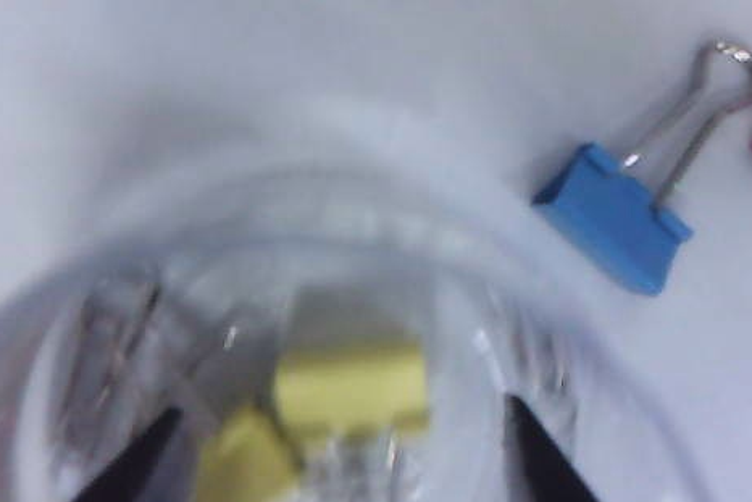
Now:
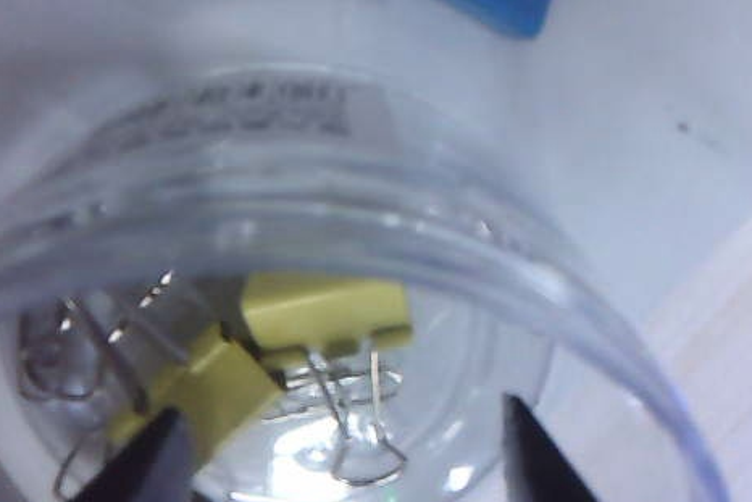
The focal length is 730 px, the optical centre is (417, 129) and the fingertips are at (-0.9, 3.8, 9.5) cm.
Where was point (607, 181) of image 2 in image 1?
[690, 437]
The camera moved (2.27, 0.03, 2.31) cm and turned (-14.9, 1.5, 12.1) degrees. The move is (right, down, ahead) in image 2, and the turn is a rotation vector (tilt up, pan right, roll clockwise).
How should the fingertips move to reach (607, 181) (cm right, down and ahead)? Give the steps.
Same point in image 1: (690, 437)
Lens distortion: small
Corrected for the turn = (690, 437) rotated by (14.9, -1.5, -12.1) degrees = (688, 175)
Parallax in x = 688 - 607 = 81 px
Pixels from centre = 688 - 417 = 271 px
Depth = (focal length * move right - pixels from centre * move ahead) / parallax = (730 * 2.27 - 271 * 2.31) / 81 = (1657.1 - 626.01) / 81 = 1031.09 / 81 = 12.7 cm
Right of the camera = (x - centre x) * depth / focal length = (607 - 417) * 12.7 / 730 = 3.3 cm
Down from the camera = (y - centre y) * depth / focal length = (181 - 129) * 12.7 / 730 = 0.9 cm
From the fingertips = (right, down, depth) - fingertips = (3.3, 0.9, 12.7) - (-0.9, 3.8, 9.5) = (4.2, -2.9, 3.2) cm
Between the fingers? no
